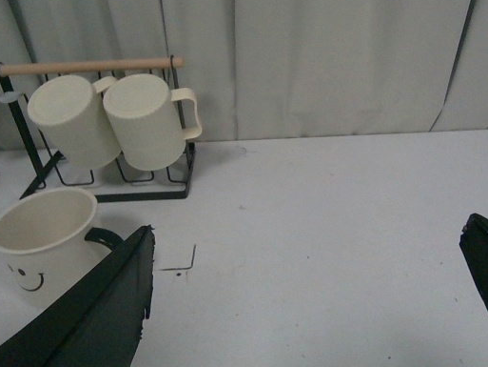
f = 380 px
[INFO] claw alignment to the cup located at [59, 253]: left: 19 centimeters and down: 18 centimeters
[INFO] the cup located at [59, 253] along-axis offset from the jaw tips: 16 centimeters
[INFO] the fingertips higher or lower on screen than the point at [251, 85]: lower
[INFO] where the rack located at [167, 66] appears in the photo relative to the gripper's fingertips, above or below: above
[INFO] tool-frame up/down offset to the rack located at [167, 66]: down: 9 centimeters
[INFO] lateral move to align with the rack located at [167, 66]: left: 13 centimeters
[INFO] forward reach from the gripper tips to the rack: 39 centimeters
